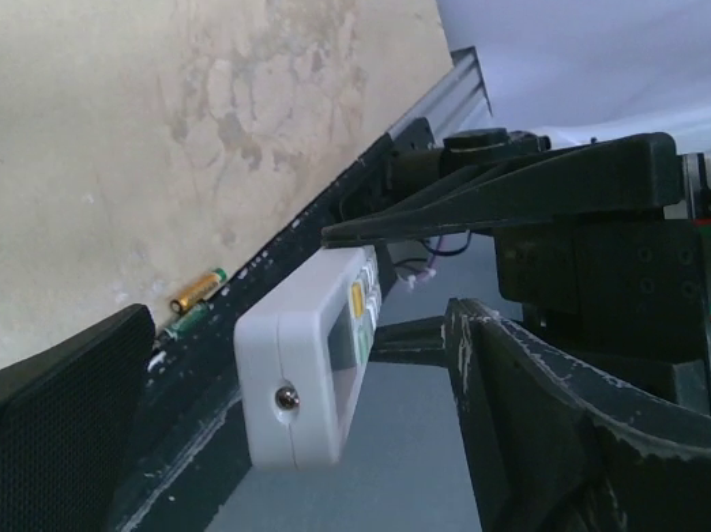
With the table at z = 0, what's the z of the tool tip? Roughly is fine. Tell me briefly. The drop is 8 inches.
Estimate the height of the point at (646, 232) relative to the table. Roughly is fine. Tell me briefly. It's 11 inches up.
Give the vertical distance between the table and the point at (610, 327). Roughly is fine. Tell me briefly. It's 10 inches up.
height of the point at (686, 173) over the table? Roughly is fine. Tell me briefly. It's 11 inches up.
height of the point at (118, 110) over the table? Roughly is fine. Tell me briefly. It's 0 inches up.
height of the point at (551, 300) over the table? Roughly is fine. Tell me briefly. Its height is 9 inches.
